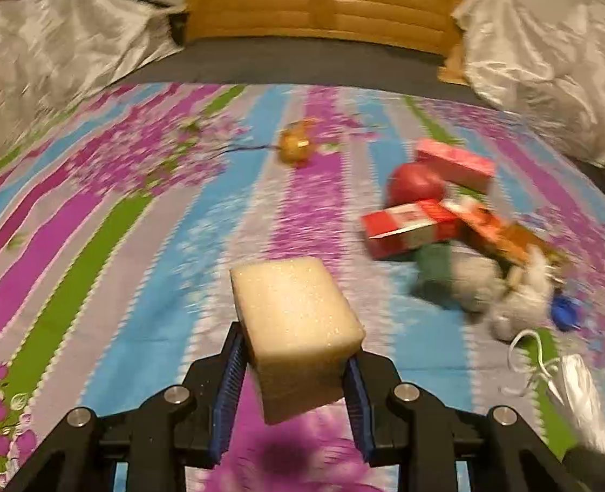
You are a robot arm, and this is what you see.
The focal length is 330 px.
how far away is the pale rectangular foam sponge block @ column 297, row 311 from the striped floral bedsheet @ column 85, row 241 I'd say 34.3 cm.
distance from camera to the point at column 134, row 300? Maybe 27.1 cm.
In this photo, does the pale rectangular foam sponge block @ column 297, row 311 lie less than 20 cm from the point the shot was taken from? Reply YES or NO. YES
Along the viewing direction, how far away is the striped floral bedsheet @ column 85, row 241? About 32.5 cm from the camera.
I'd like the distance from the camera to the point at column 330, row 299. I'd say 9.7 cm.
